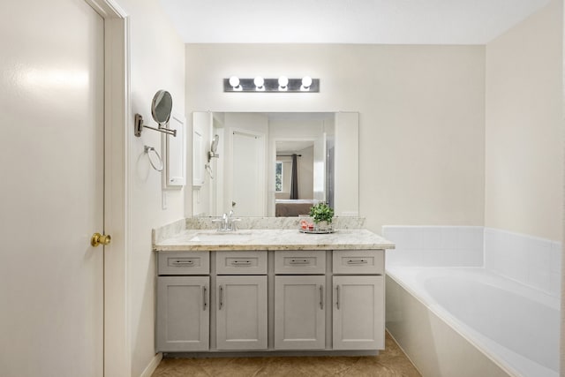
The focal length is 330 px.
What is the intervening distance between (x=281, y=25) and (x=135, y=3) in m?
1.10

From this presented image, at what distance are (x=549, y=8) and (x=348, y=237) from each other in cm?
210

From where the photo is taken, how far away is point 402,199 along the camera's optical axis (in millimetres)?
2914

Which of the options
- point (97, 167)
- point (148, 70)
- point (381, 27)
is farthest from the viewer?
point (381, 27)

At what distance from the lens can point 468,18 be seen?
2.45 meters

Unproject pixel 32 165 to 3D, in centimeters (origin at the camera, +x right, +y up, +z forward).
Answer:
(-92, 8, 120)

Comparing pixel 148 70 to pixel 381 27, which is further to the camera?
pixel 381 27

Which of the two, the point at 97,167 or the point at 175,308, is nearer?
the point at 97,167

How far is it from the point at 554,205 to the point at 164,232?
8.73 ft

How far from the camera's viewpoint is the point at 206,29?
2.64m

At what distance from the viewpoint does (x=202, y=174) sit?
288 centimetres

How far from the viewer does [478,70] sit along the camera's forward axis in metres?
2.88

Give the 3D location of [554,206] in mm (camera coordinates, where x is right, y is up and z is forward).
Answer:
(1811, -117, 2176)

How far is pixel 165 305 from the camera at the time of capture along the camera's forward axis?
2.20m

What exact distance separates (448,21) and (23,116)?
2764mm

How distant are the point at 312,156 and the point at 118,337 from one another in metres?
1.95

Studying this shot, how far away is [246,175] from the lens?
2.90 m

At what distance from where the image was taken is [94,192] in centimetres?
162

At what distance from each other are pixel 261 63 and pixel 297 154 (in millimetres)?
869

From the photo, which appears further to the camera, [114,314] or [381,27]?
[381,27]

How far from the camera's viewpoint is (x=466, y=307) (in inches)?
96.2

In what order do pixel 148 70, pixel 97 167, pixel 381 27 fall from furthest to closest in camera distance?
1. pixel 381 27
2. pixel 148 70
3. pixel 97 167

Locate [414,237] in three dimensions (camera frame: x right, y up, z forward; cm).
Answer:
(117, -43, 291)
